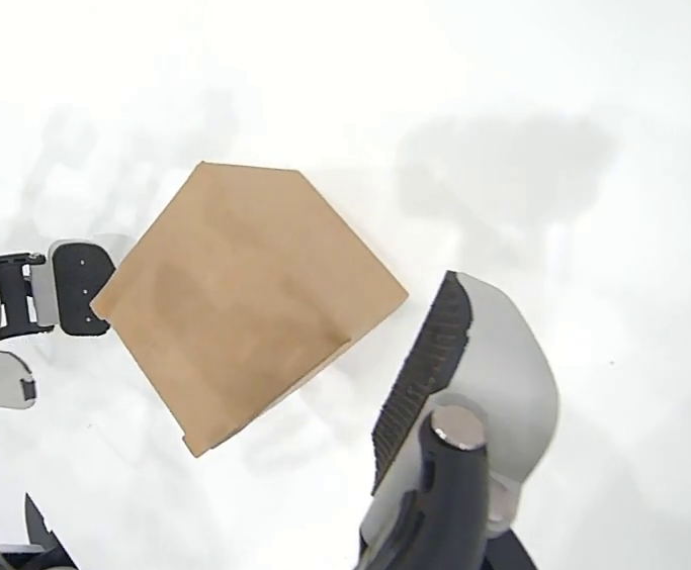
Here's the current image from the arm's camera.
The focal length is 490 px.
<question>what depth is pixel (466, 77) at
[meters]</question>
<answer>0.208</answer>
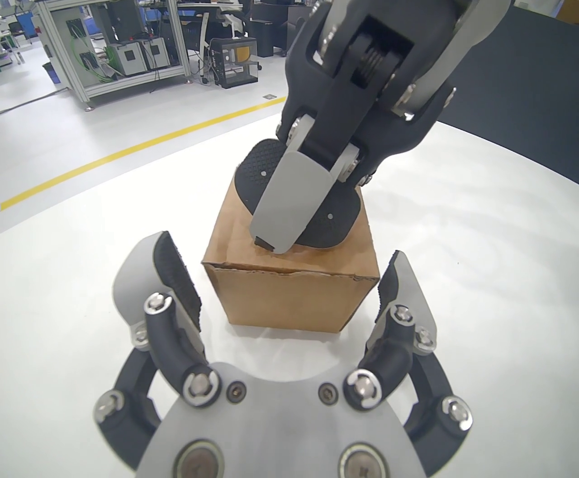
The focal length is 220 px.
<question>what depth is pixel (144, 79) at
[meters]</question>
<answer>2.227</answer>
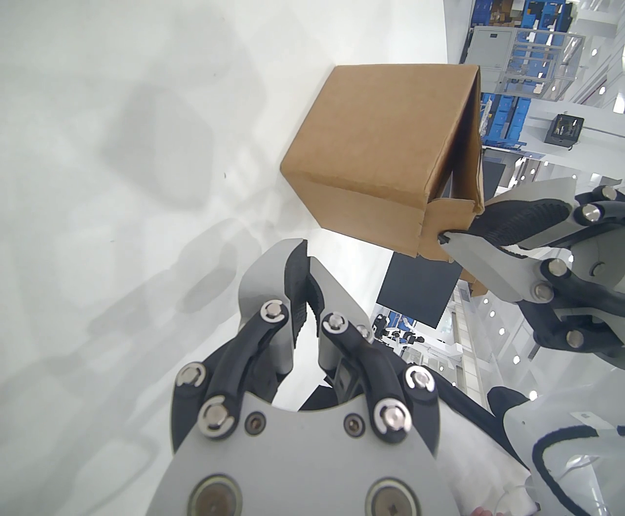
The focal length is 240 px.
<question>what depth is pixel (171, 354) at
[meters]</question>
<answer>0.110</answer>
